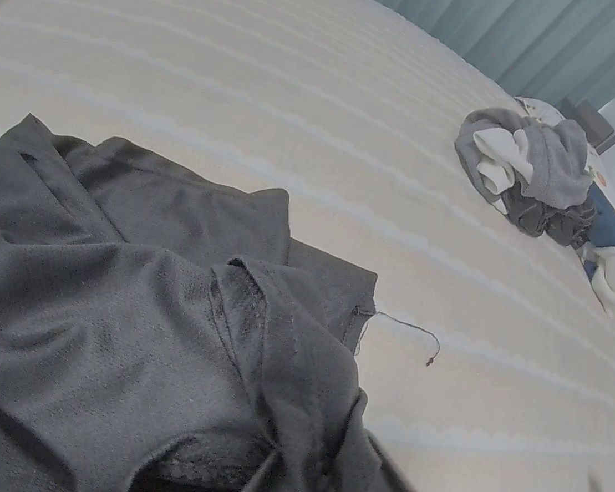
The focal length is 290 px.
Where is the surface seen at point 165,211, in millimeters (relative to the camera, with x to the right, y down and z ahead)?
(-84, -22, 163)

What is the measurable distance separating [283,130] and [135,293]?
0.188 m

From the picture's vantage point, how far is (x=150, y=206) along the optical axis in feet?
0.528

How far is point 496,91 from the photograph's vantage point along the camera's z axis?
2.805 ft

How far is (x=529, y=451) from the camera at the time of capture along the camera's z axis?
172mm

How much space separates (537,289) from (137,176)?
1.407ft

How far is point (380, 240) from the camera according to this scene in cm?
22.6

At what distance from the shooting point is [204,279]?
5.40 inches

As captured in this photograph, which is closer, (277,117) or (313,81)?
(277,117)

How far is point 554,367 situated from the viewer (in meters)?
0.239

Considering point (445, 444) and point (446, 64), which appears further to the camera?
point (446, 64)

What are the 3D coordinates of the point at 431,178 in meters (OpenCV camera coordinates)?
(0.139, -0.079, 0.308)

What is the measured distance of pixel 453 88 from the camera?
0.569 m

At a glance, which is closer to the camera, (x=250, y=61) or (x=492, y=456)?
(x=492, y=456)

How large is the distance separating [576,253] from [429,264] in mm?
477

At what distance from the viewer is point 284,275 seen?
146 millimetres

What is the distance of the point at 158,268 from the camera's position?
0.421 feet

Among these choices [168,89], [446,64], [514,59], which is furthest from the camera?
[514,59]

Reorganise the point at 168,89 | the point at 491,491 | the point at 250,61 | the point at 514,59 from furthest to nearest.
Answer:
the point at 514,59 > the point at 250,61 > the point at 168,89 > the point at 491,491

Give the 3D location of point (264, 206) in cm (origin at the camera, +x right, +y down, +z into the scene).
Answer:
(-2.7, -2.6, 18.5)

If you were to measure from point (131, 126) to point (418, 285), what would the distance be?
255 millimetres

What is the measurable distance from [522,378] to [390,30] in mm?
818
